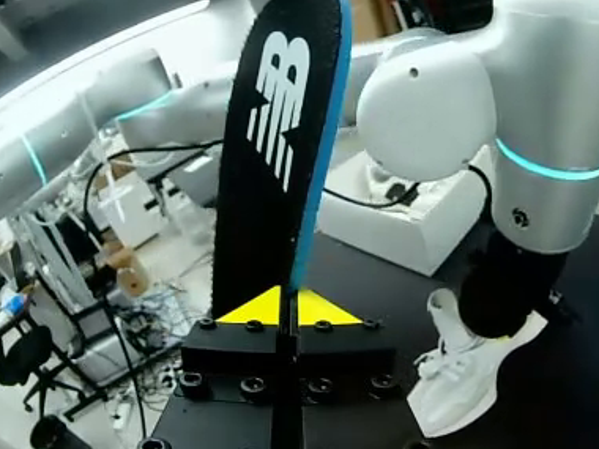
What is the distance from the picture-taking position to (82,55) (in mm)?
3393

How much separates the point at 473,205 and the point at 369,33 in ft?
10.165

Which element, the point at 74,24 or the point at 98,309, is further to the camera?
the point at 74,24

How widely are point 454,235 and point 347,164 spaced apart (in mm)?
390

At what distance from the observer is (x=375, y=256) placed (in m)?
0.763

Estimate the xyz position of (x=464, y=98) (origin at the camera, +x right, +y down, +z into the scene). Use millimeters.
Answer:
(108, -78, 187)

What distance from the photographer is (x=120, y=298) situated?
214.5cm

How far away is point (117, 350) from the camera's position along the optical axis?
1637mm

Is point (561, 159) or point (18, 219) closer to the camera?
point (561, 159)

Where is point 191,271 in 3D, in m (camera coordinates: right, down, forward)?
(-0.898, 0.416, 2.698)

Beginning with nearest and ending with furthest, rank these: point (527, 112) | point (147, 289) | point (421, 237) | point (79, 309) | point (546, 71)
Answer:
point (546, 71)
point (527, 112)
point (421, 237)
point (79, 309)
point (147, 289)

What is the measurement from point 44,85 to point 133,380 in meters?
4.041

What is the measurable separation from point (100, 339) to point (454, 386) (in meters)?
1.911

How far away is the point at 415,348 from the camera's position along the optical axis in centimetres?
51.4

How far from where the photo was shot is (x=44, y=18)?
290.1 centimetres

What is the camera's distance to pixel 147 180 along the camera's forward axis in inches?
108.86

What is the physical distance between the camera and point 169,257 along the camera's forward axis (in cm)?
311.6

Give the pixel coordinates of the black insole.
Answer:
(281, 131)
